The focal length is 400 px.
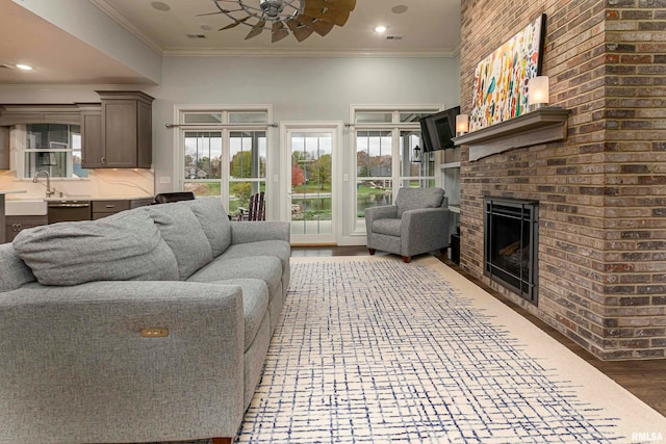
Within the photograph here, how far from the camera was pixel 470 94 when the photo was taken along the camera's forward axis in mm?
4434

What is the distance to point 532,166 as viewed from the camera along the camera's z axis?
122 inches

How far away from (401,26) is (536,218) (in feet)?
12.2

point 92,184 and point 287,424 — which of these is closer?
point 287,424

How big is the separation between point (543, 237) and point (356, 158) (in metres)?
4.01

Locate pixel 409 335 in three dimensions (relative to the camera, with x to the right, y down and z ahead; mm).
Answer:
(508, 753, 2641)

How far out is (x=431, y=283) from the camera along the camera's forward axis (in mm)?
4027

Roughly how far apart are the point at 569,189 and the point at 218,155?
17.7 feet

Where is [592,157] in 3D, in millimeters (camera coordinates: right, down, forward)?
(1548, -385, 2371)

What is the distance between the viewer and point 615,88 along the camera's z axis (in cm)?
227

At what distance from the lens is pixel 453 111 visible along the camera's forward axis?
549 centimetres

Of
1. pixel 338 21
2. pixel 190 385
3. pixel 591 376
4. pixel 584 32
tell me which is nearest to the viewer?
pixel 190 385

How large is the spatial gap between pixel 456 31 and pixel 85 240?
5.79m

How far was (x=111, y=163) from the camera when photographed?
20.1 ft

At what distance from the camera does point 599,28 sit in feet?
7.55

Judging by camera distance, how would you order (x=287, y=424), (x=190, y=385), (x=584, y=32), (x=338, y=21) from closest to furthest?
(x=190, y=385) < (x=287, y=424) < (x=584, y=32) < (x=338, y=21)

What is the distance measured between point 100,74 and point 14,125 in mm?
1963

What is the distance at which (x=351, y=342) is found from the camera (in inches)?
100.0

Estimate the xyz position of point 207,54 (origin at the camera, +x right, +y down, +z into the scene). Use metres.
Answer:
(-2.01, -2.69, 6.38)

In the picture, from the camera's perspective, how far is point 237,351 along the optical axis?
1438 millimetres

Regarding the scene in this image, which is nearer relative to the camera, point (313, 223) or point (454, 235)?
point (454, 235)

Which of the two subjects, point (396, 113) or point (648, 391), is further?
point (396, 113)

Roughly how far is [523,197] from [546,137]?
0.58 meters
